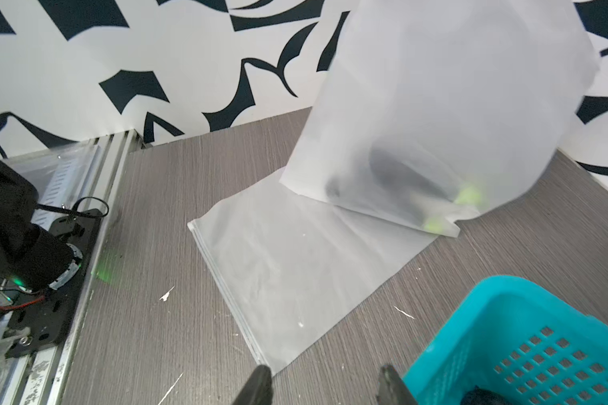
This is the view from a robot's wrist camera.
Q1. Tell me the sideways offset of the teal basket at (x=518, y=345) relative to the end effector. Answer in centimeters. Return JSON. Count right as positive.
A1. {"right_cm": 14.8}

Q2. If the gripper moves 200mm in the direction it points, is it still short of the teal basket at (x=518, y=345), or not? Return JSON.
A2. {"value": false}

